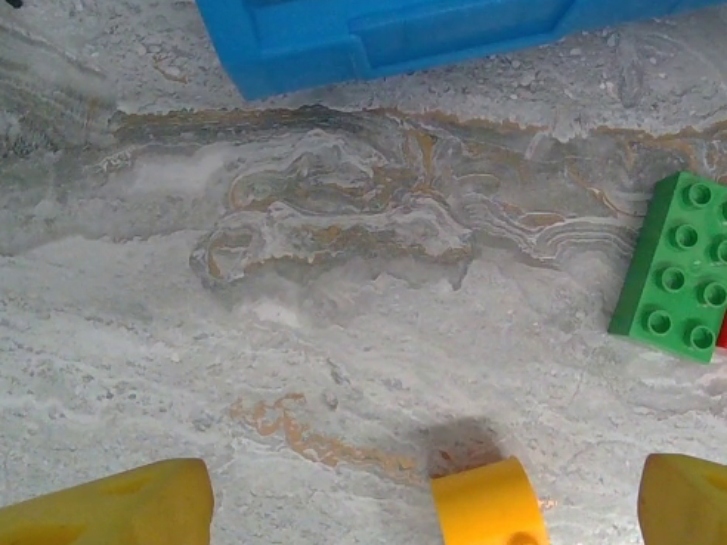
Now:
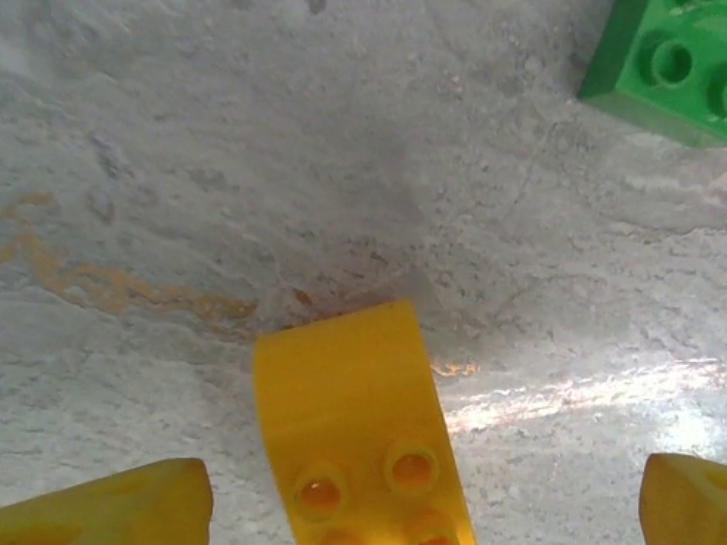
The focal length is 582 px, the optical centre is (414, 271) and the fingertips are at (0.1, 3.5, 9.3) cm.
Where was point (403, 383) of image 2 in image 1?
[522, 507]
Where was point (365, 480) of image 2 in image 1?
out of view
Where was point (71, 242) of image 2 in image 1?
[311, 422]
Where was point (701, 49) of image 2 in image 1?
[675, 313]
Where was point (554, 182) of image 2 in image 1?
[597, 382]
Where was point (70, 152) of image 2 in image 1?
[315, 369]
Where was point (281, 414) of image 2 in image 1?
[454, 524]
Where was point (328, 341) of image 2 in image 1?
[478, 481]
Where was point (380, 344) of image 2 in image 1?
[506, 485]
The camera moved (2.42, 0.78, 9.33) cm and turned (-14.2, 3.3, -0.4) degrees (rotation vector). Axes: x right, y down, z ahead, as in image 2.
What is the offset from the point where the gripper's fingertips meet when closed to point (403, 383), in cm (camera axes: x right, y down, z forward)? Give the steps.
Same point in image 1: (522, 507)
Lens distortion: small
Corrected for the turn = (522, 507) rotated by (14.2, -3.3, 0.4) degrees = (481, 351)
Parallax in x = 481 − 403 = 78 px
Pixels from centre = 481 − 414 = 67 px
Depth = (focal length × move right − pixels from centre × move ahead) ÷ parallax = (582 × 2.42 − 67 × 9.33) ÷ 78 = (1408.44 − 625.11) ÷ 78 = 783.33 ÷ 78 = 10.0 cm
Right of the camera = (x − centre x) × depth ÷ focal length = (403 − 414) × 10.0 ÷ 582 = -0.2 cm
Down from the camera = (y − centre y) × depth ÷ focal length = (383 − 271) × 10.0 ÷ 582 = 1.9 cm
Offset = (right, down, depth) − fingertips = (-0.2, 1.9, 10.0) − (0.1, 3.5, 9.3) = (-0.3, -1.6, 0.7) cm
Between the fingers? maybe
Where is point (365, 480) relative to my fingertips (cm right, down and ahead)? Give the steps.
Same point in image 1: out of view, so can't triangulate
Depth ≈ 10.0 cm
Right of the camera = (x − centre x) × depth ÷ focal length = (365 − 414) × 10.0 ÷ 582 = -0.8 cm
Down from the camera = (y − centre y) × depth ÷ focal length = (480 − 271) × 10.0 ÷ 582 = 3.6 cm
Offset = (right, down, depth) − fingertips = (-0.8, 3.6, 10.0) − (0.1, 3.5, 9.3) = (-0.9, 0.1, 0.7) cm
Between the fingers? maybe
